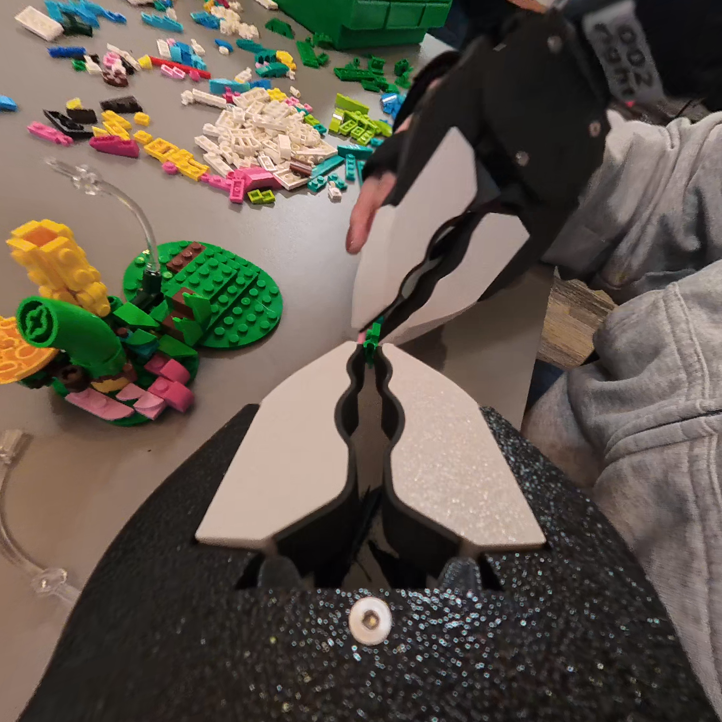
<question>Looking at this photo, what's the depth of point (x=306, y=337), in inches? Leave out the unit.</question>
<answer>7.8</answer>
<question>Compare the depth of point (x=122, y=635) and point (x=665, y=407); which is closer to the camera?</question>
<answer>point (x=122, y=635)</answer>
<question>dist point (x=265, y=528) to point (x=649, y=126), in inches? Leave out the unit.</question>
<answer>13.7</answer>
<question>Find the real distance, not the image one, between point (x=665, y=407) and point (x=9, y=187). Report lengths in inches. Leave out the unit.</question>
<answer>14.3</answer>
